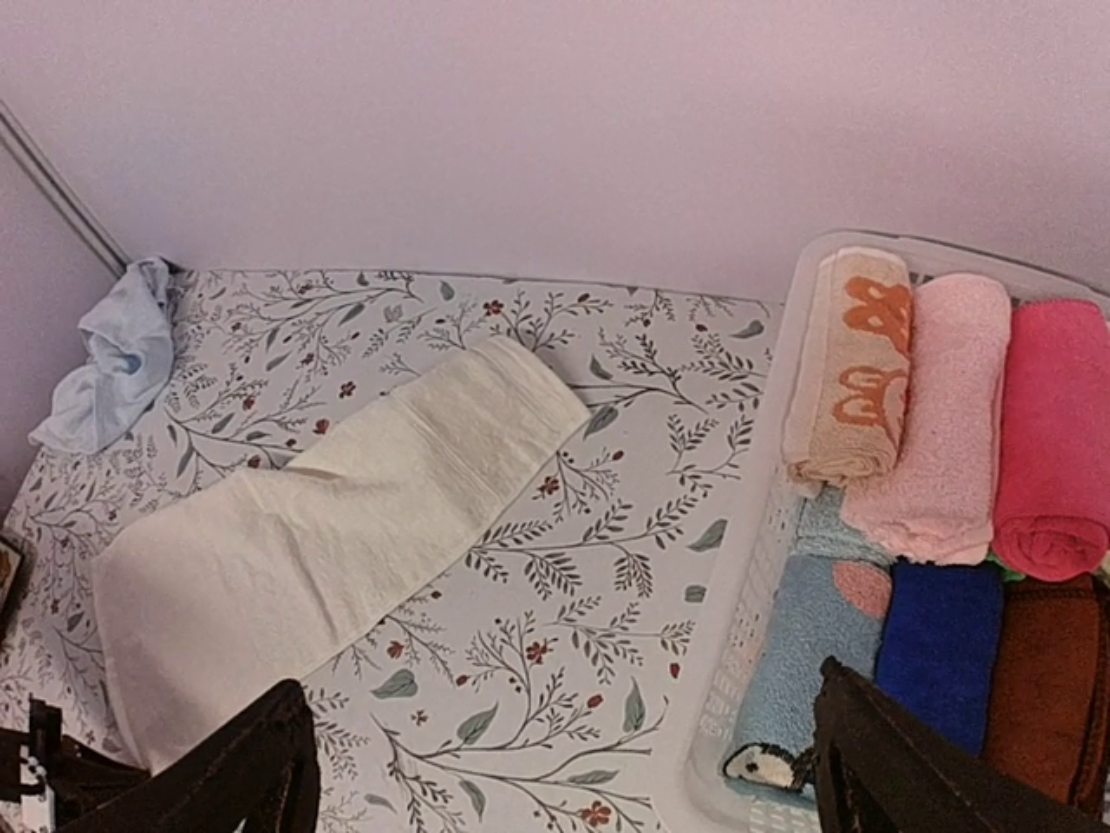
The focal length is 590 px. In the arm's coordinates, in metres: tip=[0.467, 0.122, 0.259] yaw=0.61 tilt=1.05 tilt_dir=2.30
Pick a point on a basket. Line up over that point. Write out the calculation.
Basket: pixel (691, 797)
Going straight down, the gripper lands at: (658, 745)
Offset right in the image ≈ 0.018 m
Offset up in the image ≈ -0.026 m
Image right, in the arm's axes = (cos(yaw), sin(yaw)) = (cos(0.61), sin(0.61)) = (0.820, 0.573)
Image up, in the arm's axes = (-sin(yaw), cos(yaw)) = (-0.573, 0.820)
Move = offset right × image right + offset up × image up = 0.018 × (0.820, 0.573) + (-0.026) × (-0.573, 0.820) = (0.030, -0.011) m
Goal = tip + move = (0.467, 0.122) + (0.030, -0.011) = (0.497, 0.111) m
Distance to move = √(0.030² + (-0.011)²) = 0.032 m
Lined up before moving (within 0.02 m)? 0.032 ≥ 0.02, so no
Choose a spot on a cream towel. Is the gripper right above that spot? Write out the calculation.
Cream towel: pixel (842, 432)
Going straight down, the gripper lands at: (658, 745)
Offset right in the image ≈ 0.106 m
Offset up in the image ≈ 0.121 m
Image right, in the arm's axes = (cos(yaw), sin(yaw)) = (cos(0.61), sin(0.61)) = (0.820, 0.573)
Image up, in the arm's axes = (-sin(yaw), cos(yaw)) = (-0.573, 0.820)
Move = offset right × image right + offset up × image up = 0.106 × (0.820, 0.573) + 0.121 × (-0.573, 0.820) = (0.018, 0.160) m
Goal = tip + move = (0.467, 0.122) + (0.018, 0.160) = (0.485, 0.282) m
Distance to move = √(0.018² + 0.160²) = 0.161 m
Lined up (within 0.02 m)? 0.161 ≥ 0.02, so no
